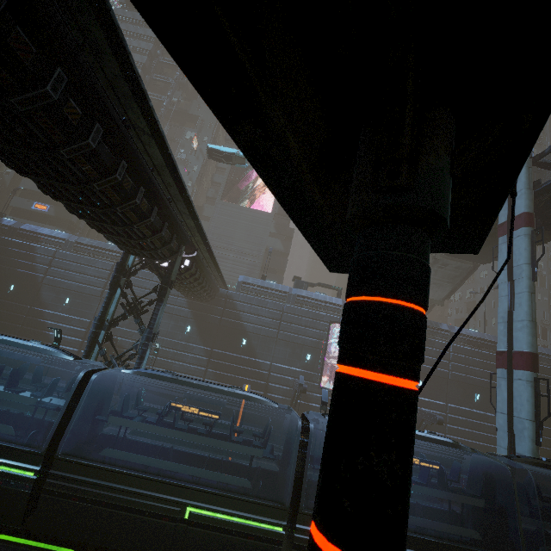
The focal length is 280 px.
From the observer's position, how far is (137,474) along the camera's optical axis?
9148 millimetres

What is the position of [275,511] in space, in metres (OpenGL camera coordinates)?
(-0.01, -7.92, -9.23)

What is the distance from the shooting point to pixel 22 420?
11164 millimetres

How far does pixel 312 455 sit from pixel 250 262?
31577 mm

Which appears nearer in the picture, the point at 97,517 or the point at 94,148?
the point at 94,148

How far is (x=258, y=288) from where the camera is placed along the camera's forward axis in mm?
29297

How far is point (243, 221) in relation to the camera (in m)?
42.6

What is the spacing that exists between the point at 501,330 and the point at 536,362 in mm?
2578

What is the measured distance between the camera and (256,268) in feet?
134

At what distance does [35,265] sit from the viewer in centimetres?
2762

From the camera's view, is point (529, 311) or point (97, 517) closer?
point (97, 517)

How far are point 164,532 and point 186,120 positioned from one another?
56.1 metres

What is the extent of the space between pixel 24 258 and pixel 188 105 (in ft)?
121

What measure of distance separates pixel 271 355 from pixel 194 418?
16.4 m

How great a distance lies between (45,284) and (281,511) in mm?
30095

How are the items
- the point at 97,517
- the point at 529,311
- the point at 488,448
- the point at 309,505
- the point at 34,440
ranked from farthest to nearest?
the point at 488,448
the point at 529,311
the point at 309,505
the point at 34,440
the point at 97,517

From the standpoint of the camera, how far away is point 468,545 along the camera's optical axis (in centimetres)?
1028

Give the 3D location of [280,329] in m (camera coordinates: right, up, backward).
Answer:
(0.48, -5.47, -28.00)

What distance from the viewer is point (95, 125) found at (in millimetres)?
6461

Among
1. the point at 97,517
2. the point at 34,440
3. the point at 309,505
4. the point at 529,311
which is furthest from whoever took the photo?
the point at 529,311

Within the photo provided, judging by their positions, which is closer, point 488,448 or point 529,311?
point 529,311

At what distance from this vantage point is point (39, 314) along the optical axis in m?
26.5

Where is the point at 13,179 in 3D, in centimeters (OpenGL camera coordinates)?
(-3961, 1450, -4162)
